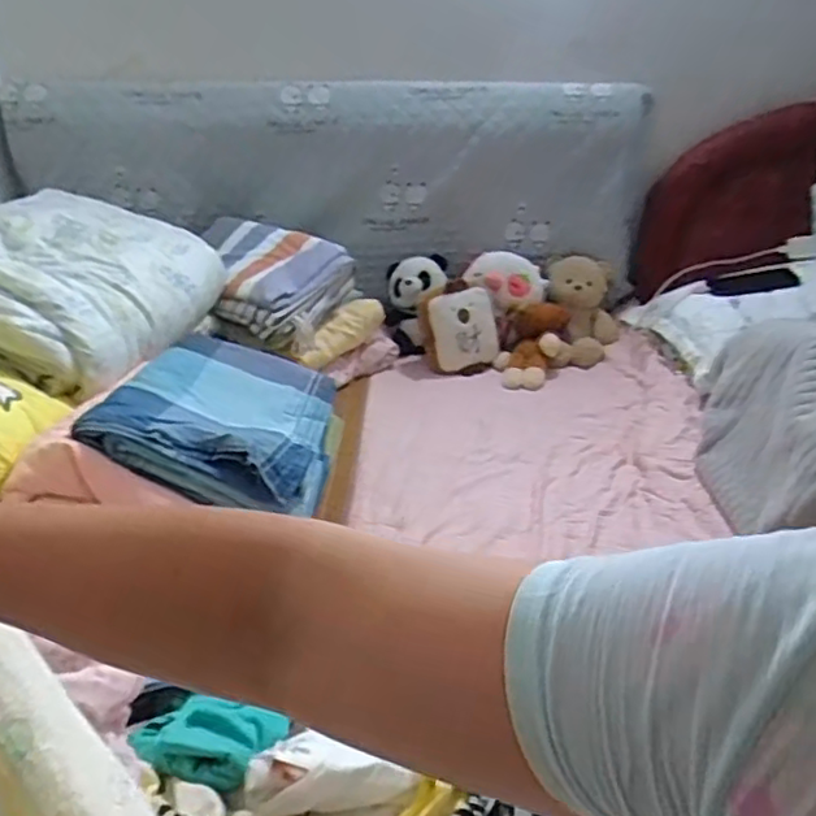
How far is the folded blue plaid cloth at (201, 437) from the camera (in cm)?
101.3
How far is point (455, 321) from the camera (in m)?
1.57
